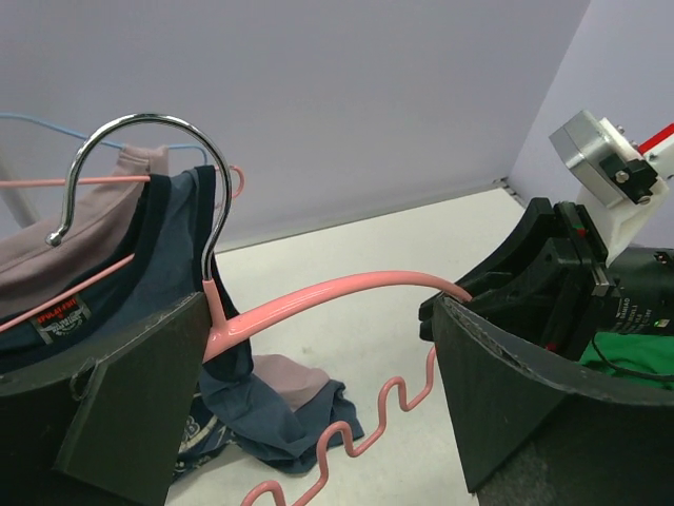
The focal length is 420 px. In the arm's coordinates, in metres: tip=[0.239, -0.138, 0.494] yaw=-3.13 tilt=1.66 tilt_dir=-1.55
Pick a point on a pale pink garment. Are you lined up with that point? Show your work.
Pale pink garment: at (36, 269)
Going straight down, the gripper lands: below the picture
Offset right in the picture: about -0.244 m
Offset up in the picture: about 0.146 m
Picture right, in the arm's axes = (cos(yaw), sin(yaw)) = (cos(-3.13), sin(-3.13)) = (-1.000, -0.012)
Picture up, in the arm's axes = (-sin(yaw), cos(yaw)) = (0.012, -1.000)
Move = offset right * picture right + offset up * picture up = -0.244 * (-1.000, -0.012) + 0.146 * (0.012, -1.000) = (0.246, -0.143) m
Goal = tip + move = (0.239, -0.138) + (0.246, -0.143) = (0.485, -0.281) m
Length of the move = sqrt(0.246^2 + (-0.143)^2) = 0.285 m
Lined up (within 0.02 m)? 0.285 >= 0.02, so no
